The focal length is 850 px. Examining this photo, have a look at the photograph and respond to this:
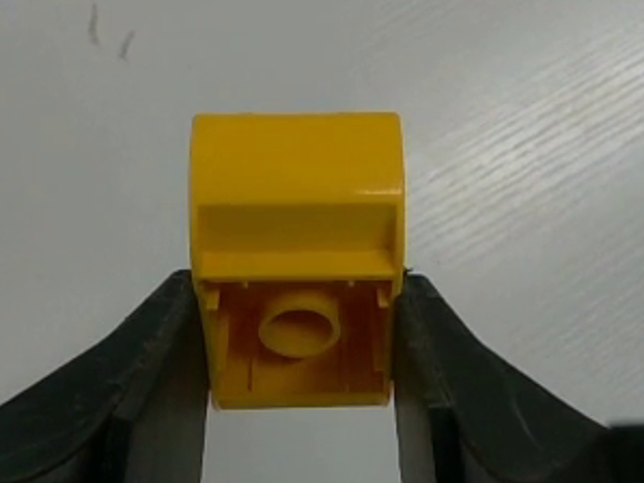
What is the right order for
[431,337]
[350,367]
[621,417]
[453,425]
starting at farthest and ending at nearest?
[621,417]
[350,367]
[431,337]
[453,425]

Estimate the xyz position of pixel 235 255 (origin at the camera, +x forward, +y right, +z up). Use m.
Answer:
(0.127, -0.013, -0.002)

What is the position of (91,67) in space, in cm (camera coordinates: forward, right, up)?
(35.7, -9.8, 7.4)

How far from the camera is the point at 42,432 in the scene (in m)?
0.080

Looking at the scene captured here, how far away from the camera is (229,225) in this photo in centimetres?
12.4

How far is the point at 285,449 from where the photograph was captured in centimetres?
35.0

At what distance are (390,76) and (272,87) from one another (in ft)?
0.166

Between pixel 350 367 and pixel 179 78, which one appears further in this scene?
pixel 179 78

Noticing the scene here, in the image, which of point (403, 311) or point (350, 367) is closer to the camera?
point (403, 311)

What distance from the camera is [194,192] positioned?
12.1 centimetres

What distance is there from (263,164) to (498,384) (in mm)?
49

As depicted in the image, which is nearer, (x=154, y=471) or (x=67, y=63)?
(x=154, y=471)

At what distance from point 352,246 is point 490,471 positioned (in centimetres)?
6.8

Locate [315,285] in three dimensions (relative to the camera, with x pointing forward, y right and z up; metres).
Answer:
(0.135, -0.001, -0.007)

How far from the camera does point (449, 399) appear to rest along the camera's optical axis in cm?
8.9

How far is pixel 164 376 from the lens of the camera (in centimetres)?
10.3

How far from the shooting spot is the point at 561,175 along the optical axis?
1.156 feet

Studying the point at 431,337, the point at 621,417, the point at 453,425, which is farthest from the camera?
the point at 621,417

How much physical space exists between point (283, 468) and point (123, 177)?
5.38 inches

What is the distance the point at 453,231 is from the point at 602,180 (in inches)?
2.63

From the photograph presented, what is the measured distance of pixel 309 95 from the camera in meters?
0.355

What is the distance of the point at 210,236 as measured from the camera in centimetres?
12.5

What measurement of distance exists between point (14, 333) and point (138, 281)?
55 millimetres
